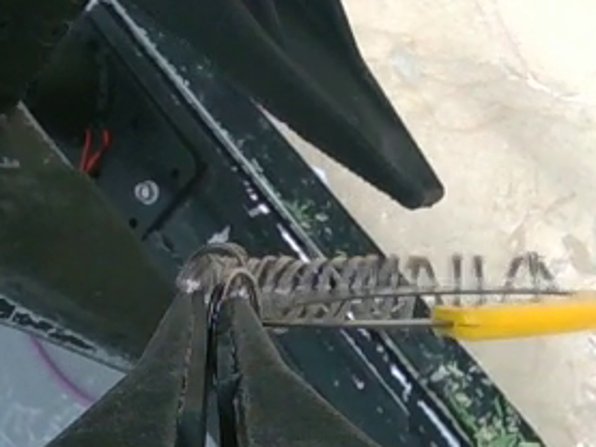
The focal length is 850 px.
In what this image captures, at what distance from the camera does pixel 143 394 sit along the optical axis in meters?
0.097

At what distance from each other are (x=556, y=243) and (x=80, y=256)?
0.267 m

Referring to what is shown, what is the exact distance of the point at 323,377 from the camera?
0.424m

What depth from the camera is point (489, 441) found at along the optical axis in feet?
1.294

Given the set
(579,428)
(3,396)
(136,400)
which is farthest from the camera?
(3,396)

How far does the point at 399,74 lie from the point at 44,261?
28.9cm

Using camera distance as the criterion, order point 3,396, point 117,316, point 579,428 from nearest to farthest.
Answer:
1. point 117,316
2. point 579,428
3. point 3,396

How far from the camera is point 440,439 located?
1.310ft

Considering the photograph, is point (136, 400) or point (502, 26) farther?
point (502, 26)

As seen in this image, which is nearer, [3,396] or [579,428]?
[579,428]

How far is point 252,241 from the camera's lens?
44.6 centimetres

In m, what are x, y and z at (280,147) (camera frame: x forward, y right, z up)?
(0.443, -0.010, 0.040)

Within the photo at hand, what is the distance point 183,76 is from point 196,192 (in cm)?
6.6

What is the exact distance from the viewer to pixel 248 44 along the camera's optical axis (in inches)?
4.65

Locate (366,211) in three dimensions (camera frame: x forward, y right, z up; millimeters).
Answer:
(419, 33, 6)

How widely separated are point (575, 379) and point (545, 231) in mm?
65

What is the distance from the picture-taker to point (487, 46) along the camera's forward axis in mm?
388

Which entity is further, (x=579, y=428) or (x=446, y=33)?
(x=446, y=33)

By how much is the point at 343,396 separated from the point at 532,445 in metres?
0.090

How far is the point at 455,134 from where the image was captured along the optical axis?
0.396m

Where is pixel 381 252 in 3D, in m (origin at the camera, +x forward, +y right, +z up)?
(0.416, 0.040, -0.014)

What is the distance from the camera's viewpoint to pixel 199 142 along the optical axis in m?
0.461

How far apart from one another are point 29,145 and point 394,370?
275 mm
